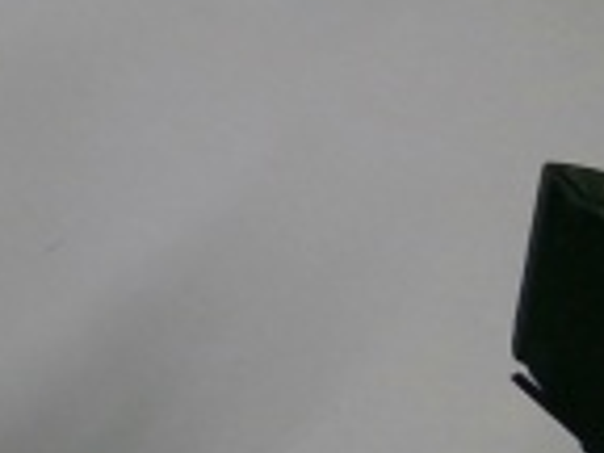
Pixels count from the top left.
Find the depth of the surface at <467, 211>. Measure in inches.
Approx. 9.3 in
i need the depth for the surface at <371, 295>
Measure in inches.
Approx. 8.4 in
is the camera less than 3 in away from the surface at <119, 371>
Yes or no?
No
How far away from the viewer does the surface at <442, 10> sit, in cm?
Approx. 26.8 cm
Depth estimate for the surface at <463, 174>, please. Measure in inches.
Approx. 9.5 in
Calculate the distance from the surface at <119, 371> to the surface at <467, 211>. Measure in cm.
Approx. 10.1 cm
